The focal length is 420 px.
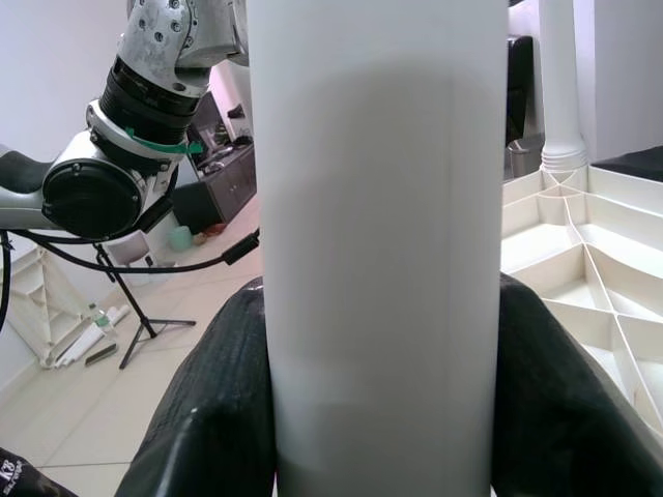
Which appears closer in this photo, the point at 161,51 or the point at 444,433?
the point at 444,433

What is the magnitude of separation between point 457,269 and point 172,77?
243 millimetres

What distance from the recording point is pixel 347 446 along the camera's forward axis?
0.198 ft

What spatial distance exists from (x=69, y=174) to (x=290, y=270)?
0.871 ft

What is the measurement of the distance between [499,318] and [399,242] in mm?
24

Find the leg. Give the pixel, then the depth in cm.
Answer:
(377, 238), 5.5 cm

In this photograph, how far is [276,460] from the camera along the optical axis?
6.6 centimetres

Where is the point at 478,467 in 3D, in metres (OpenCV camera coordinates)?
(0.022, 0.034, 0.063)

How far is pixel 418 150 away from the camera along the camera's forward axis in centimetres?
5.5

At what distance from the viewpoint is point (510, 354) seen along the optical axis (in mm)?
62

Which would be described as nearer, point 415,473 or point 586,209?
point 415,473

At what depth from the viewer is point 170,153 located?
28.3cm

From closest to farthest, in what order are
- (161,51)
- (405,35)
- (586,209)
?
(405,35)
(161,51)
(586,209)

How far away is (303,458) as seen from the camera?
62mm

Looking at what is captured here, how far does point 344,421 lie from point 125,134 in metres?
0.263

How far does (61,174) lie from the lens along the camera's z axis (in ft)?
0.868

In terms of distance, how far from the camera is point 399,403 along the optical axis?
0.059 m

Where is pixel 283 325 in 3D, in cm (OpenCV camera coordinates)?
(-0.7, 1.2, 6.0)
